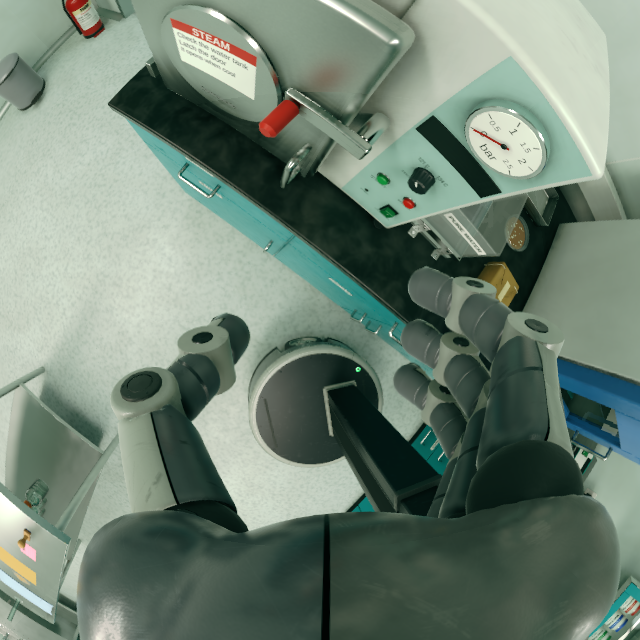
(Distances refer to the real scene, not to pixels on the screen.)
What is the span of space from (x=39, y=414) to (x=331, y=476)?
1660 mm

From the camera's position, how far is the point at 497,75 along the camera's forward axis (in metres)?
0.128

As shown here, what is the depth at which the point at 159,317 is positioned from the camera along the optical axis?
3.991 ft

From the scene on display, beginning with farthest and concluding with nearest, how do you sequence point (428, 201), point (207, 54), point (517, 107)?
point (428, 201)
point (207, 54)
point (517, 107)

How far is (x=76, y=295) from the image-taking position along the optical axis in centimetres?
109.0

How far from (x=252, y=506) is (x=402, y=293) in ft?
5.260

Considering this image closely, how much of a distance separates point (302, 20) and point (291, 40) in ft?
0.099

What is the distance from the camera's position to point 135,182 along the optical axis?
108.2 centimetres

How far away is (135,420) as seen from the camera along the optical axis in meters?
0.078

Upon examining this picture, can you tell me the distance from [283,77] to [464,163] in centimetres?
20.4

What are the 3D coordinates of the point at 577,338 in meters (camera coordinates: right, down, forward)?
(0.565, 0.041, 0.459)

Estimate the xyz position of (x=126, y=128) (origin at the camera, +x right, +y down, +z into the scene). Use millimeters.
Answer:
(-979, -969, 1010)

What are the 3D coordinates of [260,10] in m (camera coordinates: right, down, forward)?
(-0.049, -0.254, 0.136)

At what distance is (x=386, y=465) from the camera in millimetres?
650

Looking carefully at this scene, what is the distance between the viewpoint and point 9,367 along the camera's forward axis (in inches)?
39.57

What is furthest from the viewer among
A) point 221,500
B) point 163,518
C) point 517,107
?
point 517,107

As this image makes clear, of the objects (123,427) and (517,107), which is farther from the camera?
(517,107)

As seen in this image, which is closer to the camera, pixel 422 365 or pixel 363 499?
pixel 422 365

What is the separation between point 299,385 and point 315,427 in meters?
0.214

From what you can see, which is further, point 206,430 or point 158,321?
point 206,430

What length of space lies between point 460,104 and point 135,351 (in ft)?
4.876

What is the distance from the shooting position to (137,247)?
1.141 metres

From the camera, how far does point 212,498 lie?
0.062m
